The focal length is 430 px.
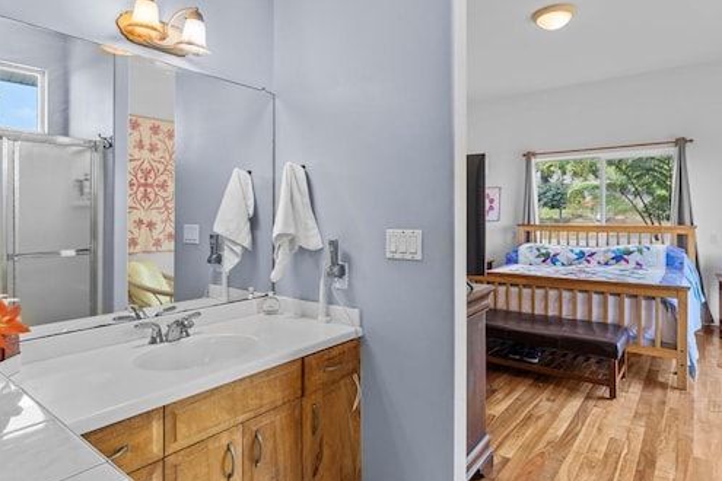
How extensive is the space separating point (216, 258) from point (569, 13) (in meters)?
3.16

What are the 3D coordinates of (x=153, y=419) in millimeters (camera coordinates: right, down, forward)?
(-549, 471, 1178)

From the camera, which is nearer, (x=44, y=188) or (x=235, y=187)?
(x=44, y=188)

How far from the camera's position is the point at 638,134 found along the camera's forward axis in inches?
191

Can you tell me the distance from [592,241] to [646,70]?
207cm

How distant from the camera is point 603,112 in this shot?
5.06 m

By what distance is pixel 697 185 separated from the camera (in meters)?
4.58

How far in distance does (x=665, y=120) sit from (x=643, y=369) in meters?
2.95

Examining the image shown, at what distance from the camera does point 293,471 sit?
62.1 inches

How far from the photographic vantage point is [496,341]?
367 cm

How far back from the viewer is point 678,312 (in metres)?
3.11

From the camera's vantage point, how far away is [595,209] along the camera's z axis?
533 centimetres

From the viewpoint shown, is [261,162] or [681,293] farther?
[681,293]

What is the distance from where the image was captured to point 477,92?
18.4 feet

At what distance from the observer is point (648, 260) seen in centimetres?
423

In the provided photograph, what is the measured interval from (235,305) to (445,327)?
980 millimetres

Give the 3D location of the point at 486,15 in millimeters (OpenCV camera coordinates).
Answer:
(1025, -1842, 3336)

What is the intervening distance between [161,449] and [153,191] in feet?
3.22

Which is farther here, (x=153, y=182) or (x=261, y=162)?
(x=261, y=162)

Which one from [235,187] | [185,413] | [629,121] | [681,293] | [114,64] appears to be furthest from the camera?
[629,121]

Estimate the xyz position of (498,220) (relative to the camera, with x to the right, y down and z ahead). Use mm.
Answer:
(1937, -290, 5940)

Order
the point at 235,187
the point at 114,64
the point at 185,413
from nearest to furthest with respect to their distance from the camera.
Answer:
1. the point at 185,413
2. the point at 114,64
3. the point at 235,187

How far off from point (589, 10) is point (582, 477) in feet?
10.7
